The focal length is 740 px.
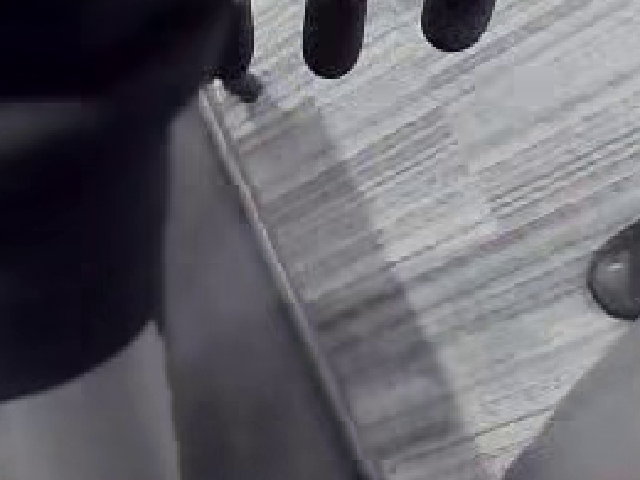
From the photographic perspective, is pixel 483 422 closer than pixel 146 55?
No

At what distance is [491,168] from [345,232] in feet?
0.412

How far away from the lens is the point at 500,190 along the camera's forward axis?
59.9cm

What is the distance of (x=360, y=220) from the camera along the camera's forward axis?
2.071ft

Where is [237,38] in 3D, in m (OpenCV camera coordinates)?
(-0.018, -0.043, 0.156)

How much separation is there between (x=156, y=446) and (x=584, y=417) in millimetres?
124

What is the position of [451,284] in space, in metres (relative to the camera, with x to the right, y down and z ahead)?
(0.102, 0.035, 0.605)

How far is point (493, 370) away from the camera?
0.592 m

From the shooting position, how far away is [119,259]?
0.204ft

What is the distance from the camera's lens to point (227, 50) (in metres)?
0.147

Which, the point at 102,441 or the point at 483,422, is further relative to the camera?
the point at 483,422

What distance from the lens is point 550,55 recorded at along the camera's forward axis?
1.952ft

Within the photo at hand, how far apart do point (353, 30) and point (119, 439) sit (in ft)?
0.423

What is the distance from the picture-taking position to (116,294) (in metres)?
0.064

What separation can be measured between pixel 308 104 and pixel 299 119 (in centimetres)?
1.5

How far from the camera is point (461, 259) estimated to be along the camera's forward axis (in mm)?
605

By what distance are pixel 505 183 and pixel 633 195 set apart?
0.287 ft

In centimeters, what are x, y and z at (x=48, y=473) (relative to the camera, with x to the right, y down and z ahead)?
(-2.6, 2.2, 6.7)

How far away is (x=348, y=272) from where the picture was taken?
0.632 metres

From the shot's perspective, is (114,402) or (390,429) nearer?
(114,402)

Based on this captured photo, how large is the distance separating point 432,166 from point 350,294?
0.124 metres
